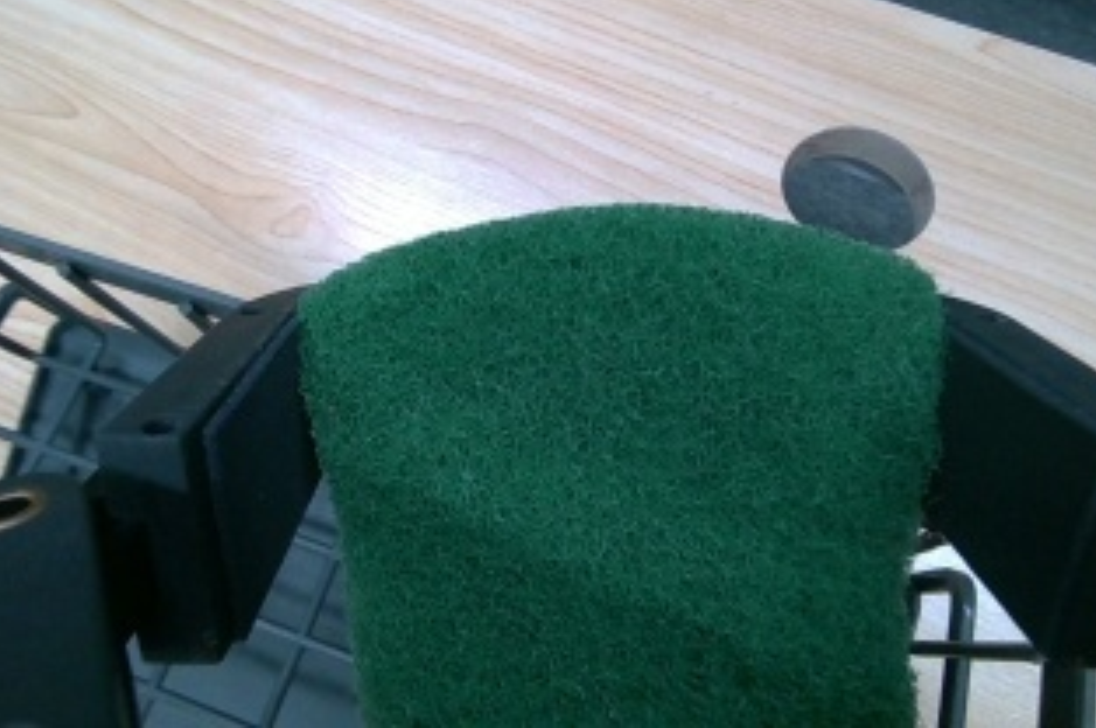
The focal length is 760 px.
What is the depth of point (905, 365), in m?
0.081
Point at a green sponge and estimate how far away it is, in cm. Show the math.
Position in the image: (621, 386)
Opposite edges: (323, 465), (933, 465)
Apparent span = 933 - 323 = 610 px
True span ≈ 6.7 cm
Depth = focal length · true span / apparent span = 760 · 6.7 / 610 = 8.3 cm
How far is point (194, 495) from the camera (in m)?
0.065
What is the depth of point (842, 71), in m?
0.278
